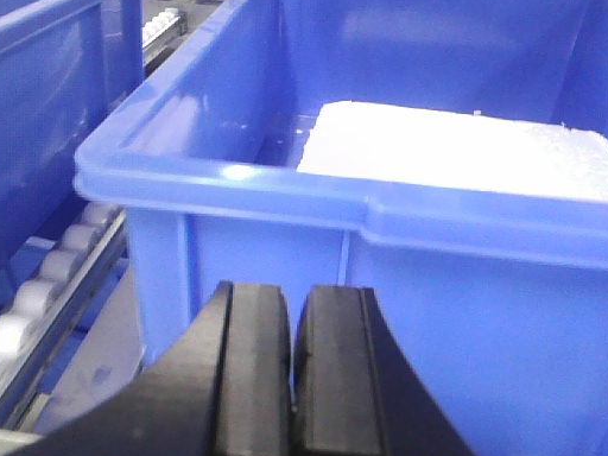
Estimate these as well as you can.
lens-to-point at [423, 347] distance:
25.8 cm
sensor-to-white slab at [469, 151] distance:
45.8 cm
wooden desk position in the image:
no wooden desk in view
